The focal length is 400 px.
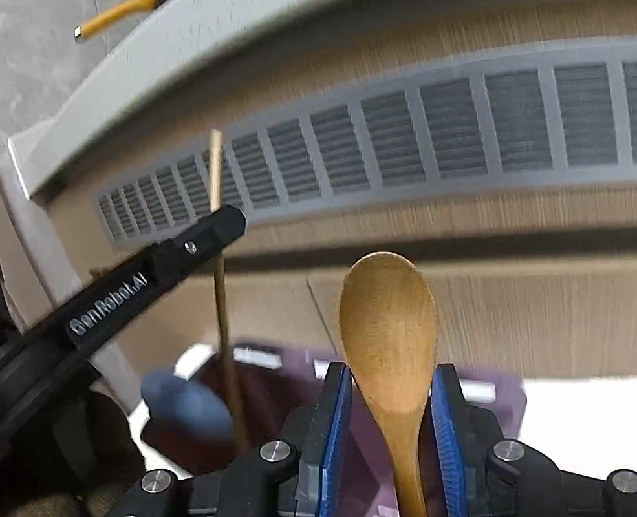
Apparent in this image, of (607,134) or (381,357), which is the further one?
(607,134)

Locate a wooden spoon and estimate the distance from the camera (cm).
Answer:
[389, 324], 11.3 cm

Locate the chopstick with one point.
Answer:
(223,288)

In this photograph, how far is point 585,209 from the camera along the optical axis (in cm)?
18.3

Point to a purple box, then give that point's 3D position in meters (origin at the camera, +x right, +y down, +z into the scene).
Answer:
[275,402], at (-0.027, 0.084, 0.223)

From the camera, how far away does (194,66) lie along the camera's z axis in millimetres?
249

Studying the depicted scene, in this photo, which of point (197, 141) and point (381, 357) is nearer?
point (381, 357)

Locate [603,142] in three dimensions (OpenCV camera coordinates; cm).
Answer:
(14.3, -6.3, 16.1)

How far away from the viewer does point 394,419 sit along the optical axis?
0.103 meters

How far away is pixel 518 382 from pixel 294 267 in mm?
222

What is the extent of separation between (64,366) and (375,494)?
0.658ft

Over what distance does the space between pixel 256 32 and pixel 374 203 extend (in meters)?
0.134

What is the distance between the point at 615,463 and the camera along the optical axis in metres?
0.161

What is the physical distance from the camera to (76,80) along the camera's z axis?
1.900ft

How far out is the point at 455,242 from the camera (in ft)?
0.789

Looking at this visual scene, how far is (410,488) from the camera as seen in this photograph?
94 millimetres

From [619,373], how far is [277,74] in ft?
1.028

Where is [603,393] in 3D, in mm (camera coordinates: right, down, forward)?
(190, 93, 208)

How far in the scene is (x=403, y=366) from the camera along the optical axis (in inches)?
4.26

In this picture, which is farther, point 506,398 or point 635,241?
point 635,241
